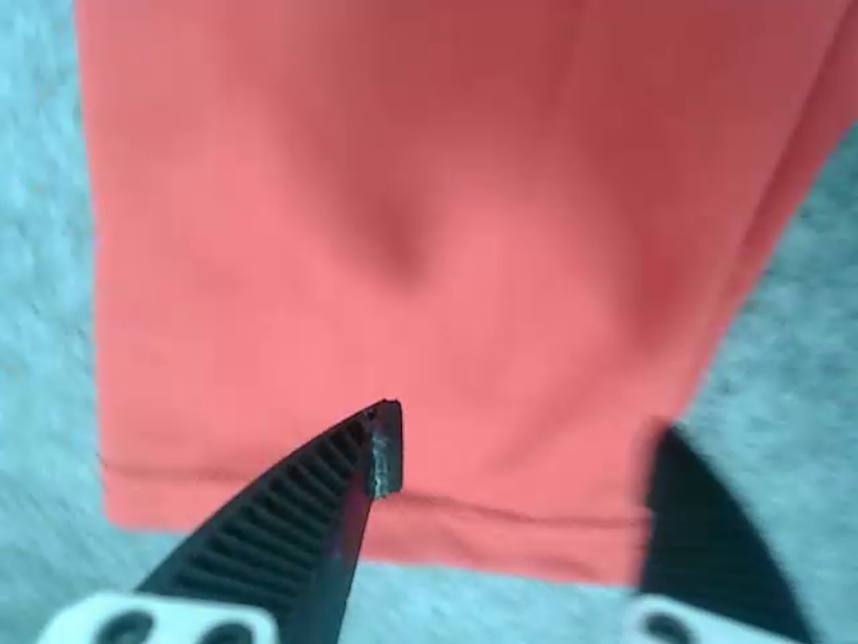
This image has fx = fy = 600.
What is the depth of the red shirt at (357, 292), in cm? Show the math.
Real size ~ 17.3 cm
Opposite edges: (98, 292), (744, 292)
Size in the image = 744 - 98 = 646 px
Distance from the camera = focal length * real size / size in the image = 600 * 17.3 / 646 = 16.1 cm
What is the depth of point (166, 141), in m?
0.150
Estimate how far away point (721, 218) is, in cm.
14.9
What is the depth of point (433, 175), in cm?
14.9
